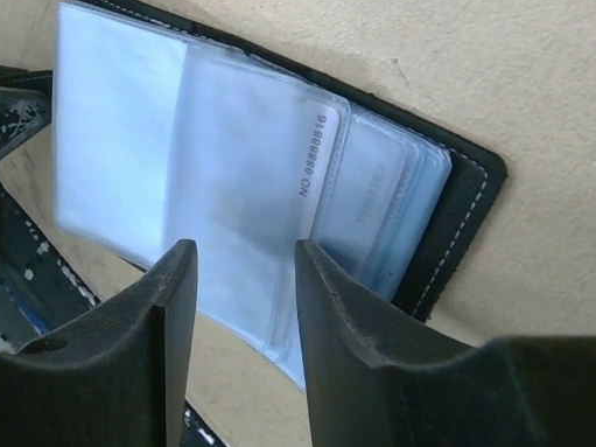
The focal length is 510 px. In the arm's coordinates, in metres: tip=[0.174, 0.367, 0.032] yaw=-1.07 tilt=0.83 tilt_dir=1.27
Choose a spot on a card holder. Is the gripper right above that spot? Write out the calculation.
Card holder: pixel (472, 182)
Going straight down, the gripper lands at: (273, 233)
Gap right in the picture: about 0.056 m
Gap up in the picture: about 0.027 m
Picture right, in the arm's axes = (cos(yaw), sin(yaw)) = (cos(-1.07), sin(-1.07)) = (0.480, -0.877)
Picture up, in the arm's axes = (-sin(yaw), cos(yaw)) = (0.877, 0.480)
Move = gap right * picture right + gap up * picture up = 0.056 * (0.480, -0.877) + 0.027 * (0.877, 0.480) = (0.051, -0.036) m
Goal = tip + move = (0.174, 0.367) + (0.051, -0.036) = (0.225, 0.331) m
Distance to move = sqrt(0.051^2 + (-0.036)^2) = 0.062 m
Lined up (within 0.02 m)? 0.062 >= 0.02, so no
